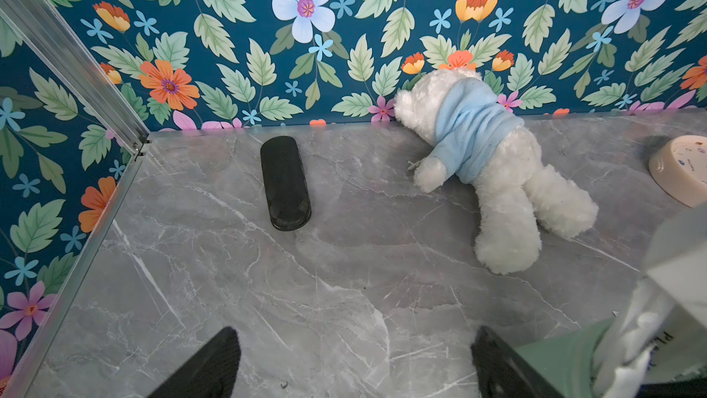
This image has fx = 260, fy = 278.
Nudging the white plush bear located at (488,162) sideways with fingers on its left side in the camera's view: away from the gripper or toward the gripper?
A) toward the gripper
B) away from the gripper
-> B
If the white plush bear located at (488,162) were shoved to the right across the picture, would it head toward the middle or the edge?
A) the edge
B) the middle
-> A
